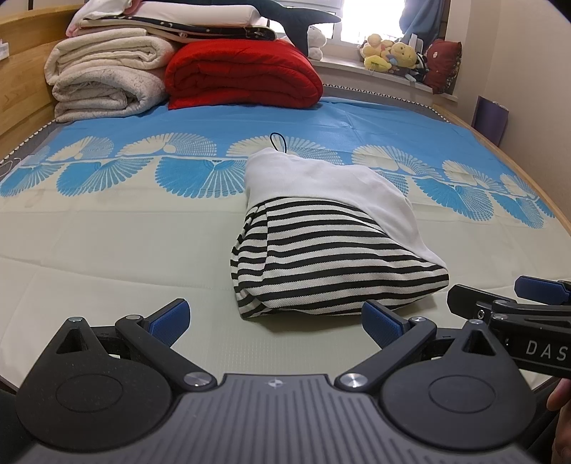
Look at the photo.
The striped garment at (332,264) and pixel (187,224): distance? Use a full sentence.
The segment joining the striped garment at (332,264) and pixel (187,224) has a length of 239 mm.

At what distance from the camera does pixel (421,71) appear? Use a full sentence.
By my estimate, pixel (421,71) is 1256 mm from the camera.

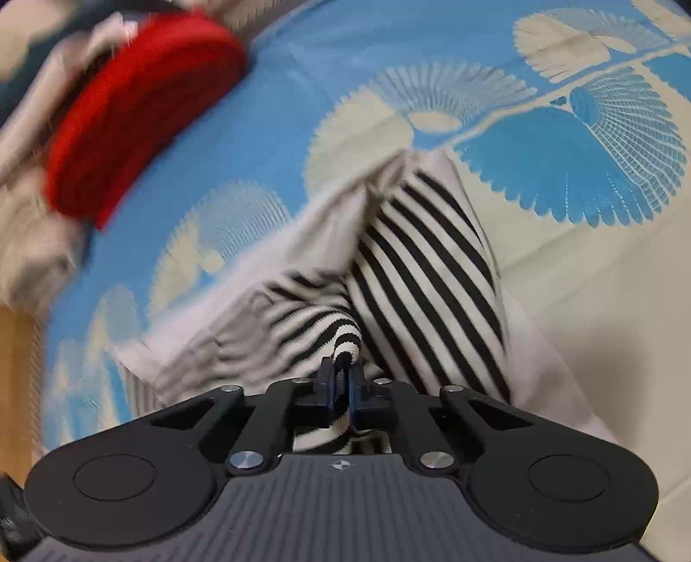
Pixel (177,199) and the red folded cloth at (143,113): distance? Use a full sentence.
The segment joining pixel (177,199) and the red folded cloth at (143,113) has a length of 245 mm.

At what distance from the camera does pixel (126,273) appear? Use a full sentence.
By my estimate, pixel (126,273) is 480 mm from the camera.

